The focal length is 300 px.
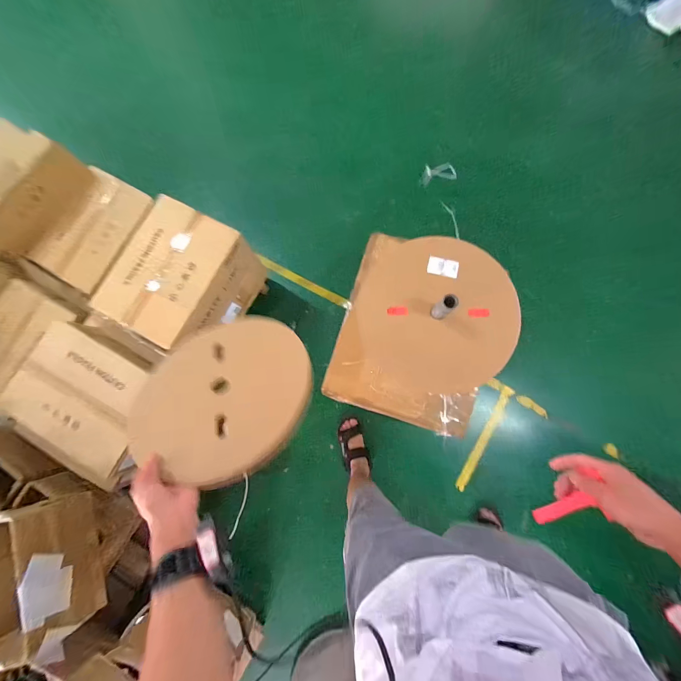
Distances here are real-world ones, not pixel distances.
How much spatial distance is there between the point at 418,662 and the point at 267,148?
167.2 centimetres

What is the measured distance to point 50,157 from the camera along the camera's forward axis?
3.571ft

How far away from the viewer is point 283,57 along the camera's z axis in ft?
4.001

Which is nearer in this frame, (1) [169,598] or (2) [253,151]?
(1) [169,598]

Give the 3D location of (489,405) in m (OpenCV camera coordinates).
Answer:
(0.621, 0.270, 1.255)

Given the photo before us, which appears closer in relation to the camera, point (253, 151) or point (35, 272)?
point (35, 272)

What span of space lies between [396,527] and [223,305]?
2.823 feet

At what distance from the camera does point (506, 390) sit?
4.145 ft

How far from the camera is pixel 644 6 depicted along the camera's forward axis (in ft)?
5.009

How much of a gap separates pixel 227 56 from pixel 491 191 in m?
1.461

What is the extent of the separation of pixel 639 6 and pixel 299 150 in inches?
75.72

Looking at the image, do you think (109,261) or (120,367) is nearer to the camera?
(120,367)

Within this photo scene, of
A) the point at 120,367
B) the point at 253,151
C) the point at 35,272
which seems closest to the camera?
the point at 120,367

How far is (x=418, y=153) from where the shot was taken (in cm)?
150.3

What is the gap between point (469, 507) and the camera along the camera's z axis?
1.185 meters

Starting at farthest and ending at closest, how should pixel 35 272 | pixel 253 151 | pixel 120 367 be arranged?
1. pixel 253 151
2. pixel 35 272
3. pixel 120 367

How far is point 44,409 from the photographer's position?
911 mm

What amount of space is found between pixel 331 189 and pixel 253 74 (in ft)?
1.765

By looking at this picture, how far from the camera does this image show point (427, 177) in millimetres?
1381

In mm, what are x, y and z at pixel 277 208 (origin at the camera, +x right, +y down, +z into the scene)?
(-313, -654, 1488)

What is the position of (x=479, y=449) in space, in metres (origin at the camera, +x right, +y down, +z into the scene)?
(0.570, 0.448, 1.235)

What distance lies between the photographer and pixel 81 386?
0.897 metres

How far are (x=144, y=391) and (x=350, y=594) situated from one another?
22.38 inches
